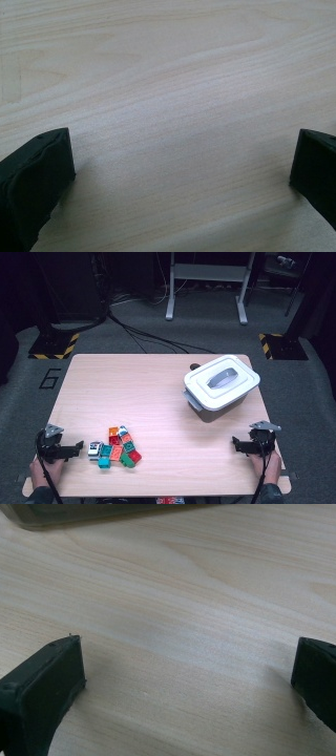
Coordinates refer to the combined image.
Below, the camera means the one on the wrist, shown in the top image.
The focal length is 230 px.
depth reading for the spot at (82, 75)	4.7 in
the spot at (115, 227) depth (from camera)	3.4 in
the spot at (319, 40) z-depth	5.3 in
